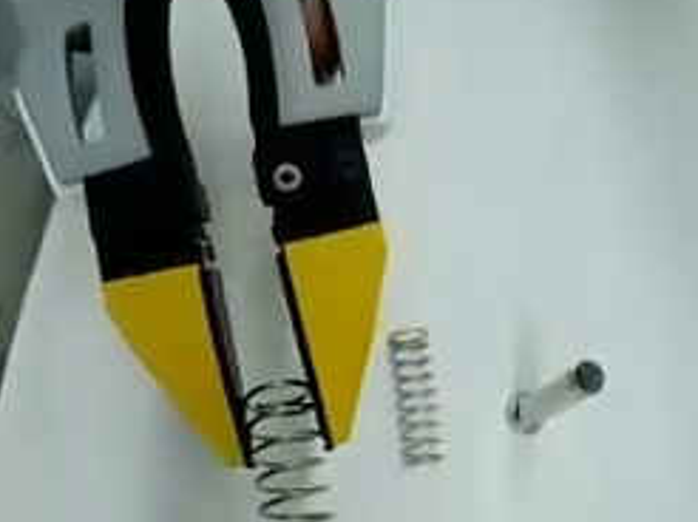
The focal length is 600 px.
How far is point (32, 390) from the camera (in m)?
0.23
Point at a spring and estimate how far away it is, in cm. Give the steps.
Location: (412, 350)
Edges: (407, 329), (423, 464)
Size in the image = sqrt((423 - 407)^2 + (464 - 329)^2) = 136 px
Physical size ≈ 5.4 cm
Distance = focal length * physical size / size in the image = 600 * 5.4 / 136 = 23.8 cm
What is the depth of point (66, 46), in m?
0.11
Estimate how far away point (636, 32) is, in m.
0.31
